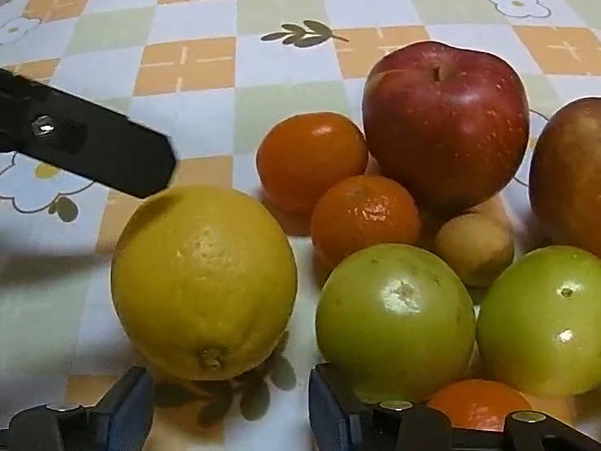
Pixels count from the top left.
Q: The lemon at (203, 264) — how wide is it in reality? Measure in millimetres. Number only.
A: 50
